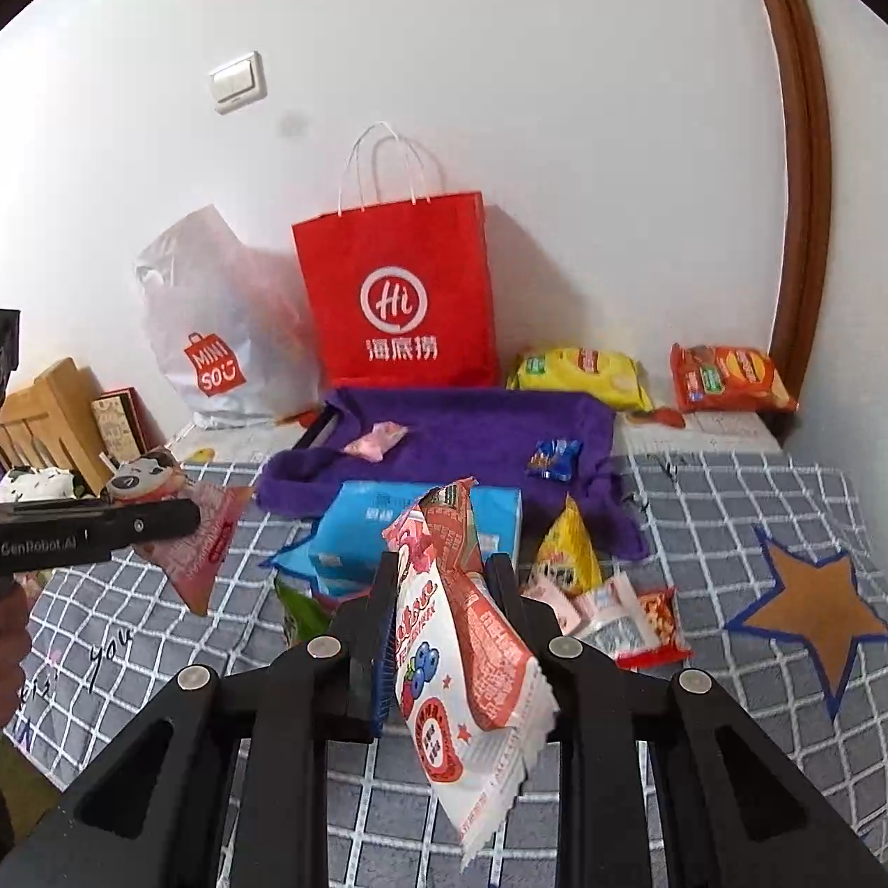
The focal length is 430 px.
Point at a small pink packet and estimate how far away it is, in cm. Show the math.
Pixel: (372, 445)
Edges: (357, 457), (401, 425)
Apparent span = sqrt((401 - 357)^2 + (457 - 425)^2) = 54 px
True span: about 6.4 cm
Distance from the camera = focal length * true span / apparent span = 430 * 6.4 / 54 = 51.0 cm
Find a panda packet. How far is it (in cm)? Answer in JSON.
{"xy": [477, 700], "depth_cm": 6.6}
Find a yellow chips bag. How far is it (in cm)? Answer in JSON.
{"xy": [608, 376], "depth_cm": 52.7}
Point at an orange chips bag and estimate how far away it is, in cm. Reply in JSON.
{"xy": [709, 376], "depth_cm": 49.9}
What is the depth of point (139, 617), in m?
0.315
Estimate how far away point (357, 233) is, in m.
0.445
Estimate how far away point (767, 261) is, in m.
0.453
